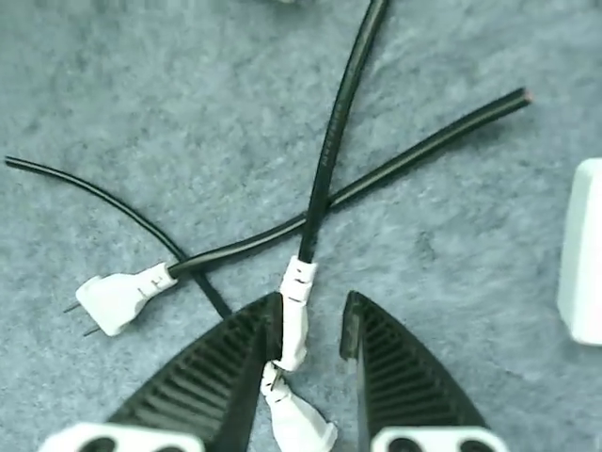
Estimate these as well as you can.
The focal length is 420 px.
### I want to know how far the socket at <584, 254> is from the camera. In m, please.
Approximately 0.107 meters.

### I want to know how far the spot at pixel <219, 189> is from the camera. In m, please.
Approximately 0.151 meters.

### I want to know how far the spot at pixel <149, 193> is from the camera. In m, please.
Approximately 0.160 meters.

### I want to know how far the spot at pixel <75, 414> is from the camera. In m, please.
Approximately 0.211 meters.

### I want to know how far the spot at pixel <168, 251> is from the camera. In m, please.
Approximately 0.164 meters.

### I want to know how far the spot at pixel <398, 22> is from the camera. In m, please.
Approximately 0.119 meters.

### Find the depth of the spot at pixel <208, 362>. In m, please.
Its depth is about 0.096 meters.

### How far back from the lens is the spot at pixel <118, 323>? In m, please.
I'd say 0.167 meters.

